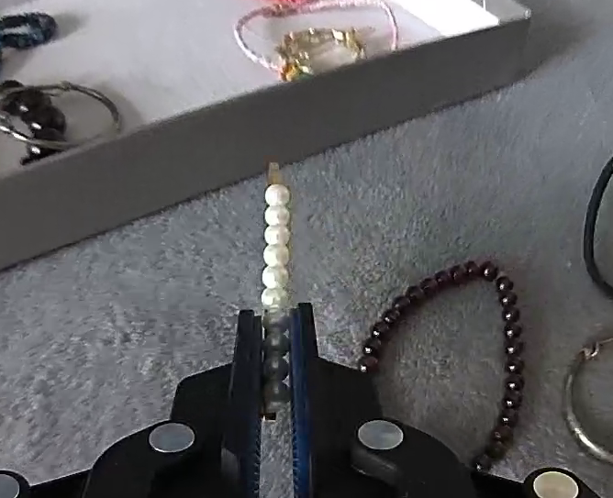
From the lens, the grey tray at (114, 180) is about 6.0 in away.
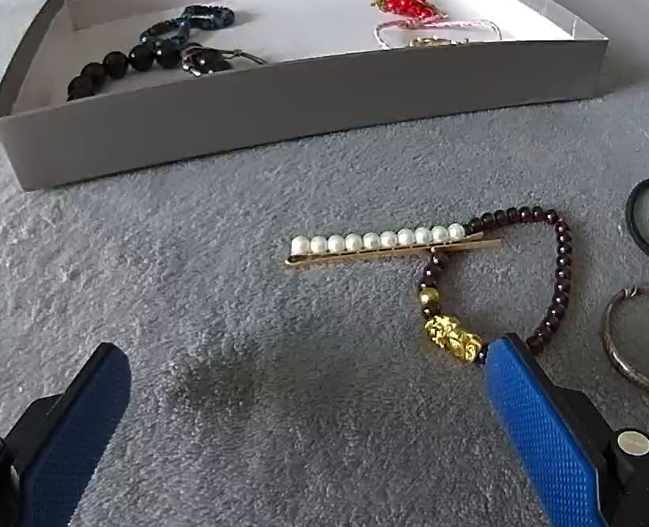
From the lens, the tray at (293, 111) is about 7.1 in away.
